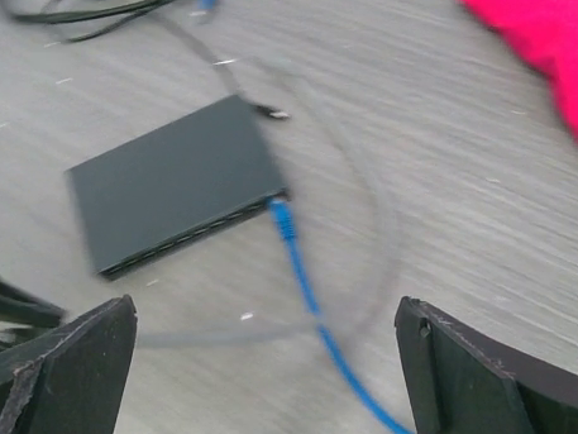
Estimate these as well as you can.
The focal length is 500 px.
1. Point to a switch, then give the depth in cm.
column 180, row 182, 38 cm
